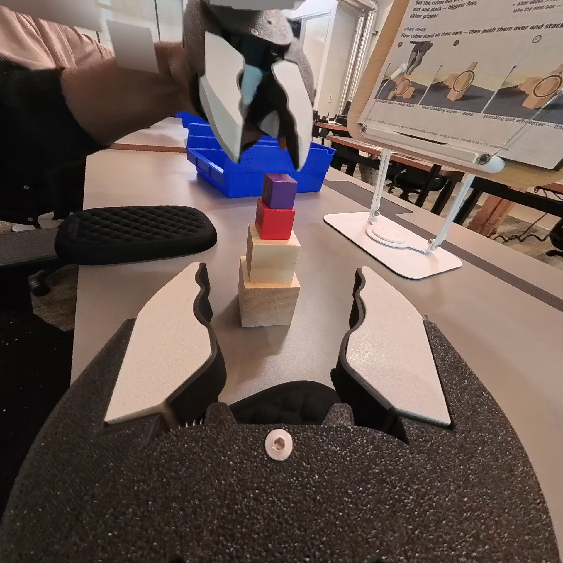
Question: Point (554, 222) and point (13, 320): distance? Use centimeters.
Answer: 529.6 cm

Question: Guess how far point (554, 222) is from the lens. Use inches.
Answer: 133.0 in

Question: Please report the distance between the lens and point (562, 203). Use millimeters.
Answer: 1415 mm

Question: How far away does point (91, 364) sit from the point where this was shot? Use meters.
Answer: 0.070 m

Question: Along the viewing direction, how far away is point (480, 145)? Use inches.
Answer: 11.1 in

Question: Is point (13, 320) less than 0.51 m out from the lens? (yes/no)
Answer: yes

